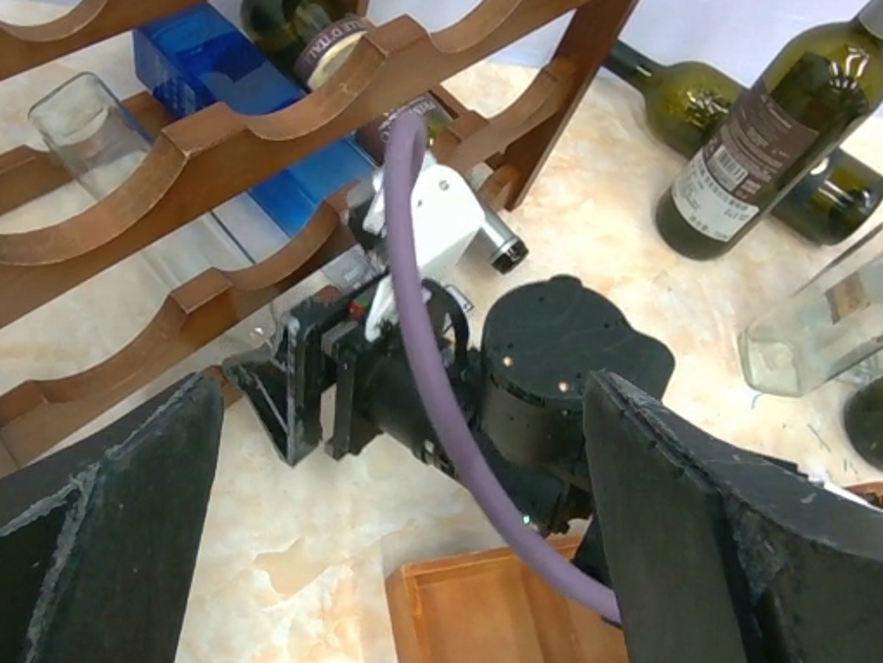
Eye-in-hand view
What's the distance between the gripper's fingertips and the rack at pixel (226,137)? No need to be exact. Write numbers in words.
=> six inches
